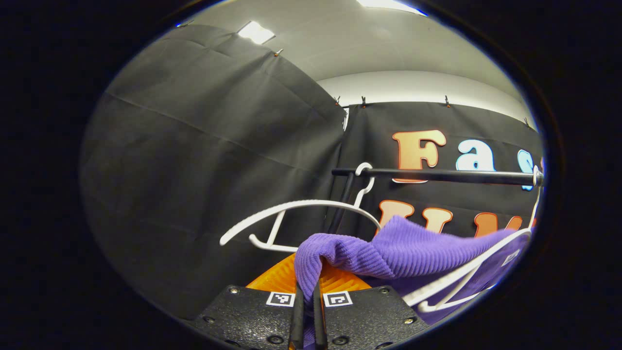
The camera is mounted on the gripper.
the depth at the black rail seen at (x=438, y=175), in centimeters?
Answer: The black rail seen at (x=438, y=175) sits about 16.5 cm away.
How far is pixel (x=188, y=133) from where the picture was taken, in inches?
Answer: It's about 14.0 in away.
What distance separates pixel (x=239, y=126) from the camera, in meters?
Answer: The camera is 0.484 m from pixel (x=239, y=126).
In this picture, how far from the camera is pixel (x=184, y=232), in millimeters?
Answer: Pixel (x=184, y=232) sits about 346 mm away.
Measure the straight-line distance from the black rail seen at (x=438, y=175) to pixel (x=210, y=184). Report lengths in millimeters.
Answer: 561 mm or so.
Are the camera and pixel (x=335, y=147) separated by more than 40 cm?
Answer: Yes.
